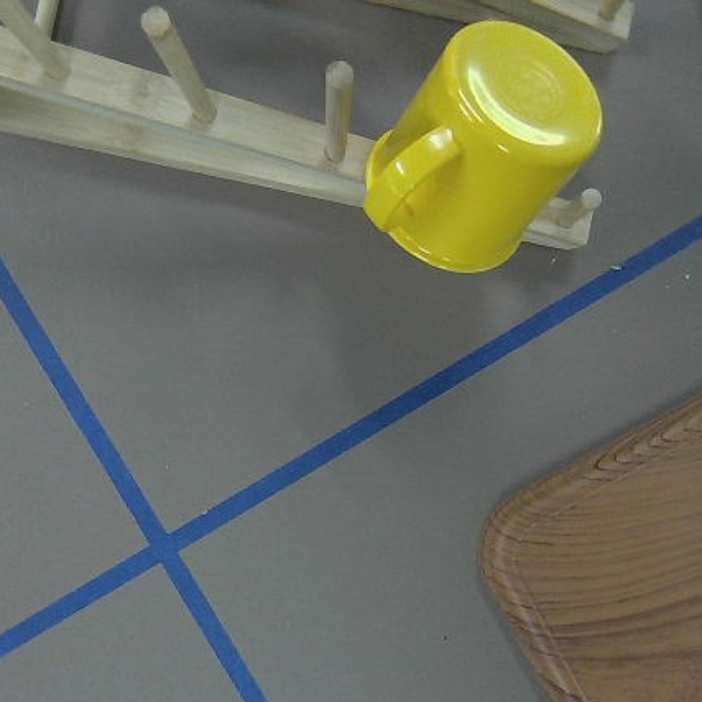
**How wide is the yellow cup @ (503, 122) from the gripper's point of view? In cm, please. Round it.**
6

